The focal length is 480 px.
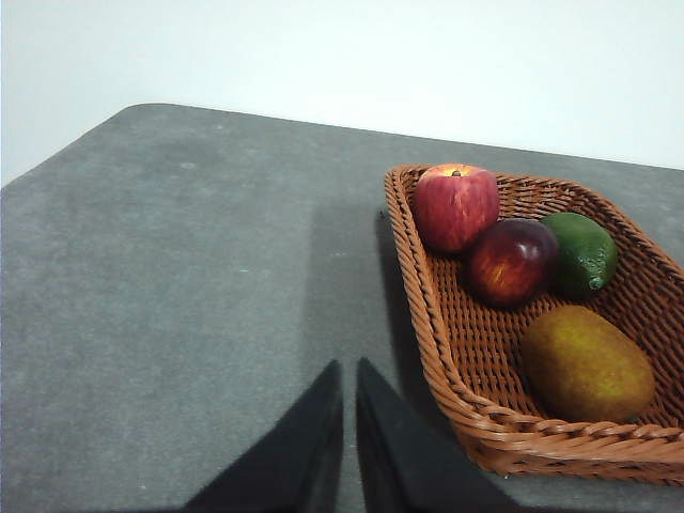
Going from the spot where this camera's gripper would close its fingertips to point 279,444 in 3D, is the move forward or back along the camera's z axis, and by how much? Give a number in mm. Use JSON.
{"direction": "back", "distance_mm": 40}

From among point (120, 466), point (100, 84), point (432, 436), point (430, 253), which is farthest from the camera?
point (100, 84)

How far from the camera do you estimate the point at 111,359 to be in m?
0.277

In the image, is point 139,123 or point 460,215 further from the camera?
point 139,123

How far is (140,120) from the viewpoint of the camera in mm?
627

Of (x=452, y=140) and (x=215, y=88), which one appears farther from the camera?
(x=452, y=140)

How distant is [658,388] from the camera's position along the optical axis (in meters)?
0.298

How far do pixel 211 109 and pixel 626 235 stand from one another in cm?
56.2

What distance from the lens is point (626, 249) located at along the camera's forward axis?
369 mm

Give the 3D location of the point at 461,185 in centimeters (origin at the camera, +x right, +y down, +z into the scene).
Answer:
(8.4, -5.5, 36.9)

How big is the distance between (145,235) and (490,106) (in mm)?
520

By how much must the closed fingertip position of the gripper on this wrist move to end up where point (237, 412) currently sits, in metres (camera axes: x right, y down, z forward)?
(-0.060, 0.052, 0.134)

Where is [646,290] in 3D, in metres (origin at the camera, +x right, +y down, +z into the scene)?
(0.206, 0.023, 0.340)

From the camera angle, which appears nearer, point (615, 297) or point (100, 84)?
point (615, 297)

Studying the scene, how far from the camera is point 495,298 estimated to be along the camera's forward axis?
0.335 m

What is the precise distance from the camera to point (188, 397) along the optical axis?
261 millimetres

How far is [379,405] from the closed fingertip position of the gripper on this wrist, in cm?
2.8

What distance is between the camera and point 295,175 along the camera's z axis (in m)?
0.539

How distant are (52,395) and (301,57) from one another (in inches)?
21.35

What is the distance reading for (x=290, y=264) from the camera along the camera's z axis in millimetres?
386

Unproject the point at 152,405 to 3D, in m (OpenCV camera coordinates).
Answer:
(-0.103, 0.077, 0.254)

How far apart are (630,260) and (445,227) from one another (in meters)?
0.138

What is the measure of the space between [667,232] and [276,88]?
0.523 meters

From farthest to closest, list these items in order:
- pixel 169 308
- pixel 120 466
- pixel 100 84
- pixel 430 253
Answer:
pixel 100 84
pixel 430 253
pixel 169 308
pixel 120 466

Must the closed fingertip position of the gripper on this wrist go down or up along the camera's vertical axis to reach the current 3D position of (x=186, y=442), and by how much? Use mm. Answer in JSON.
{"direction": "down", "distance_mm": 61}

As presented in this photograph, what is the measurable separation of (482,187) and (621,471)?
20.8 centimetres

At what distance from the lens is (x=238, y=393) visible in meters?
0.268
